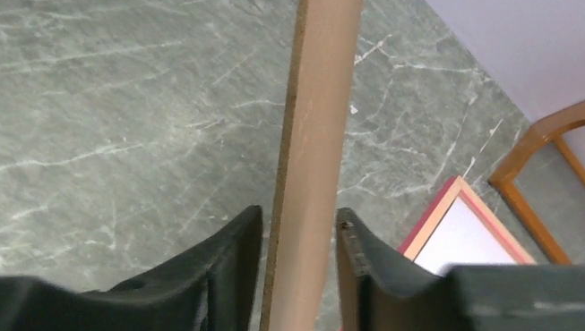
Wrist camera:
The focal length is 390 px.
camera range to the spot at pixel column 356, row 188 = 47cm
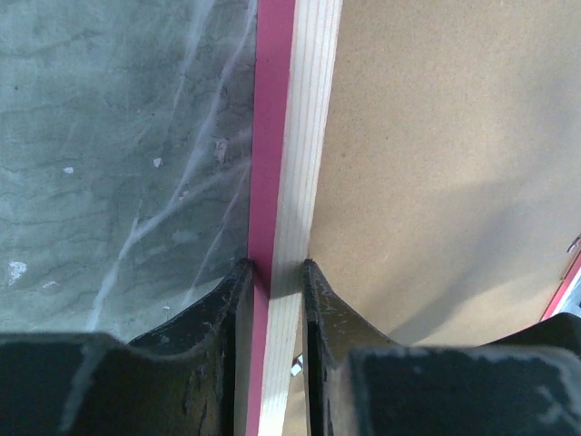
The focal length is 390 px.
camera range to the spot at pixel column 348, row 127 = 13cm
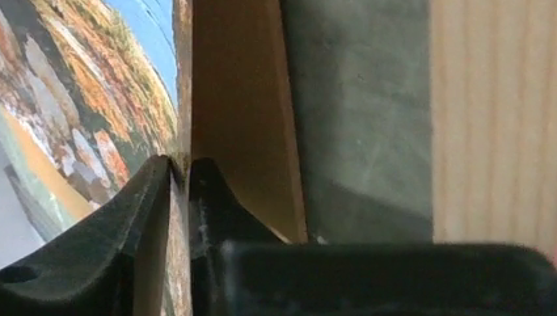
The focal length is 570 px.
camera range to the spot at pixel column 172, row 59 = 14cm
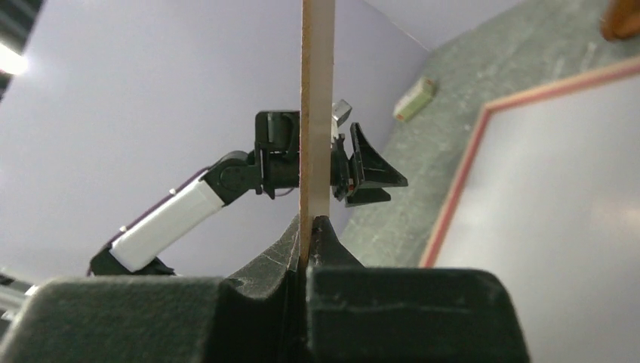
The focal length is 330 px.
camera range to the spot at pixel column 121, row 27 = 75cm
